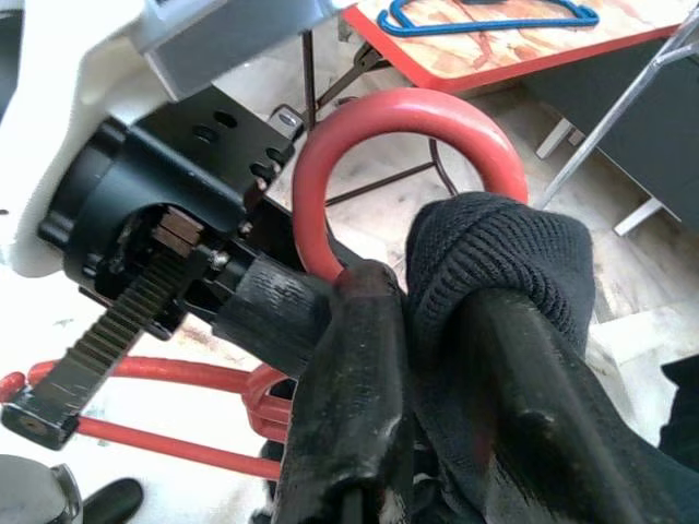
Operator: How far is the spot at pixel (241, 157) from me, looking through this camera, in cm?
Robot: 10.7 cm
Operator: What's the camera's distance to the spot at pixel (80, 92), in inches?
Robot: 3.0 in
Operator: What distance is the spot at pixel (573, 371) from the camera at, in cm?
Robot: 6.2 cm
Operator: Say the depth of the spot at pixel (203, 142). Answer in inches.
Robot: 3.9 in
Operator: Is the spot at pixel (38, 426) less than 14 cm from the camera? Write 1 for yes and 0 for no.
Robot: 1
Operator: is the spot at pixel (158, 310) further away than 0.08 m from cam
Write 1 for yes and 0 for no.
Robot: 1
